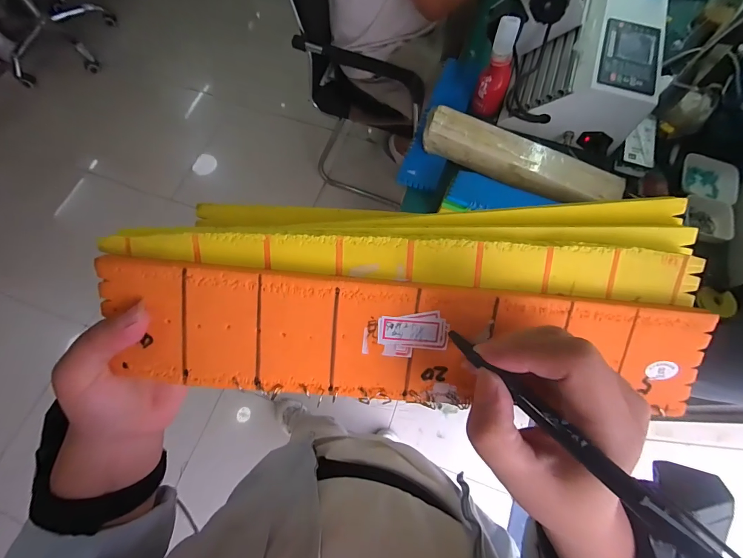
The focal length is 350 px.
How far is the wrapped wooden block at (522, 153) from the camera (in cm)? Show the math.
Edges: (426, 121), (621, 199)
Real size ≈ 39.7 cm
Size in the image = √((621 − 426)² + (199 − 121)²) = 210 px
Distance from the camera = focal length × real size / size in the image = 350 × 39.7 / 210 = 66.2 cm
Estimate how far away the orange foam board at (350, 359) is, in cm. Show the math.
Edges: (99, 312), (697, 367)
Real size ≈ 34.3 cm
Size in the image = √((697 − 99)² + (367 − 312)²) = 601 px
Distance from the camera = focal length × real size / size in the image = 350 × 34.3 / 601 = 20.0 cm
